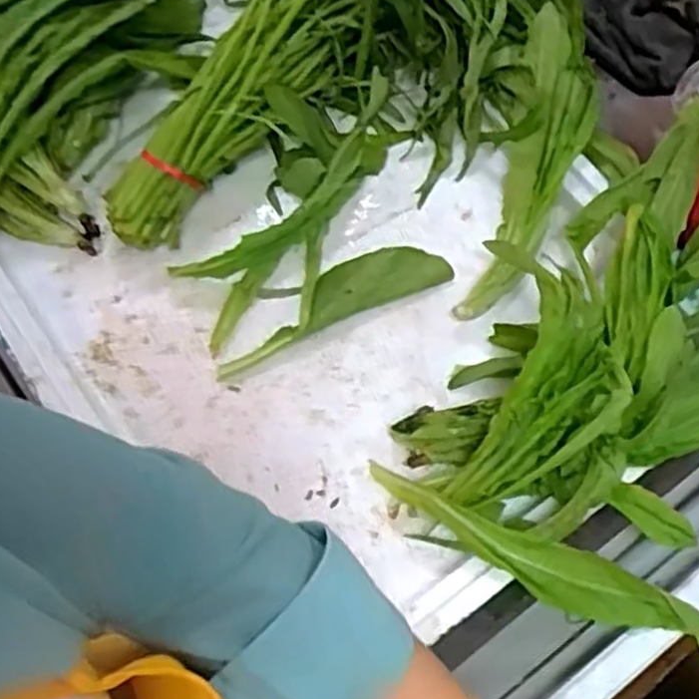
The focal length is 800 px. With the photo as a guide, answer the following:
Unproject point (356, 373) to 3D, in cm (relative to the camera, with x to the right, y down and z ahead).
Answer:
(0.5, 1.8, 60.7)

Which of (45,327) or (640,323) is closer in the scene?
(640,323)

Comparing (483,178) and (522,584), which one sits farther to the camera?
(483,178)

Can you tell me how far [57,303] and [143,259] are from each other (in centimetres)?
7.3

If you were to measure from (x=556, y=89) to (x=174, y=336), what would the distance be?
0.366m

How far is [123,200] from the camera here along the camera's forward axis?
62.3 cm

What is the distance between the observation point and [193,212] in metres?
0.658

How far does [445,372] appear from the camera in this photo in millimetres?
603

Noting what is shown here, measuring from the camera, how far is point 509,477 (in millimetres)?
517

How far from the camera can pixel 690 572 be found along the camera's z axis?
538mm

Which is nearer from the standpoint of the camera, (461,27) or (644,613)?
(644,613)

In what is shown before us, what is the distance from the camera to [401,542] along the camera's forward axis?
0.541m

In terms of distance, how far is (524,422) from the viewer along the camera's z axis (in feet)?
1.682

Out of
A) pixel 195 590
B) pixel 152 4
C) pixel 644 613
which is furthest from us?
pixel 152 4

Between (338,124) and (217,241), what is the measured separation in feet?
0.496

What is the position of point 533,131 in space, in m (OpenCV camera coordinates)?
(0.148, -0.175, 0.643)

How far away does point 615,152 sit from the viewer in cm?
65.3

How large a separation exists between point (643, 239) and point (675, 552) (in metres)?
0.227

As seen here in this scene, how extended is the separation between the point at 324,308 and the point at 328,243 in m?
0.062

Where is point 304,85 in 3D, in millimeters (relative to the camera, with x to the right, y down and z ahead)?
(-36, -215, 663)

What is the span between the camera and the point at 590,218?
62.4cm

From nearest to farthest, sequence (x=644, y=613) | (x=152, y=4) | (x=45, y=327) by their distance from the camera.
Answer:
(x=644, y=613) → (x=45, y=327) → (x=152, y=4)

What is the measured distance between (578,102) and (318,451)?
1.158 feet
